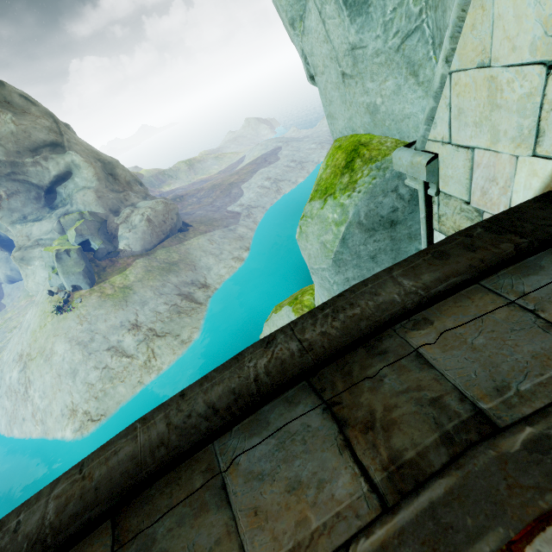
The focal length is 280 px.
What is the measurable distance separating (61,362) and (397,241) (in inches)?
1142

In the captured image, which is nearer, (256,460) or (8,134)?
(256,460)

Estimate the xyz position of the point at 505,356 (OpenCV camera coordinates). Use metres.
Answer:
(0.82, 0.29, 0.99)

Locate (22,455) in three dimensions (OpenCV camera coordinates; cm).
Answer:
(-2178, 1547, 2375)

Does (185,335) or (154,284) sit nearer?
(185,335)

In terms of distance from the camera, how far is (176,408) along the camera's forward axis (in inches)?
48.5

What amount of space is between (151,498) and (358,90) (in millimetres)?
3807

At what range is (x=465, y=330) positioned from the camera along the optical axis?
1.11 metres

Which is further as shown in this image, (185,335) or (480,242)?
(185,335)

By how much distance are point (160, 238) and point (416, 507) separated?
112 ft

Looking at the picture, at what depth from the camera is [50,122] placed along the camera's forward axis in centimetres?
3134

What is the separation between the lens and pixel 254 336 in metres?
26.0

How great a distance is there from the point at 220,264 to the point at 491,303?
3203 cm

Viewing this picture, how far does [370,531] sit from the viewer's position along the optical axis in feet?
2.54

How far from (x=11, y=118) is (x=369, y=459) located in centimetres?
4268

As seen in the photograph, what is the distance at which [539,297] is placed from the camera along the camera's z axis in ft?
3.63

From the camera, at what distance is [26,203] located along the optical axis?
30.9 metres

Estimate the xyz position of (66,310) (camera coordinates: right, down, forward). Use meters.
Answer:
(-19.09, 3.19, 25.19)

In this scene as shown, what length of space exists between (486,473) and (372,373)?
428 millimetres

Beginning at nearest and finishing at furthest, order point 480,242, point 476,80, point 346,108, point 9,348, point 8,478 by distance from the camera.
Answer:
1. point 480,242
2. point 476,80
3. point 346,108
4. point 8,478
5. point 9,348

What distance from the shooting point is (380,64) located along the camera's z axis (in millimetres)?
2697

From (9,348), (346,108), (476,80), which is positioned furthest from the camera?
(9,348)

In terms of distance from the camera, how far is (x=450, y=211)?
7.27ft
